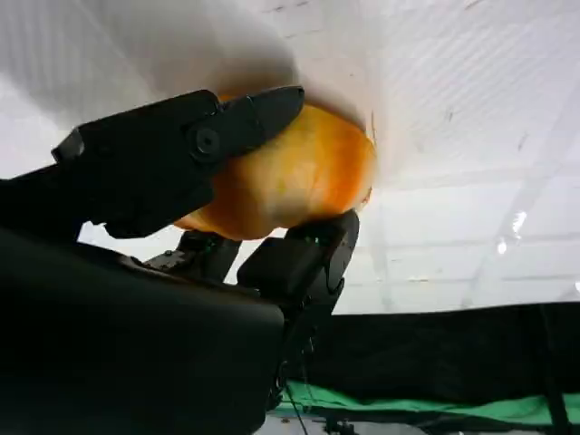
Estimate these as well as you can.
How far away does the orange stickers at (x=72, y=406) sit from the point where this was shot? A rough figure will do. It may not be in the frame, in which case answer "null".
null
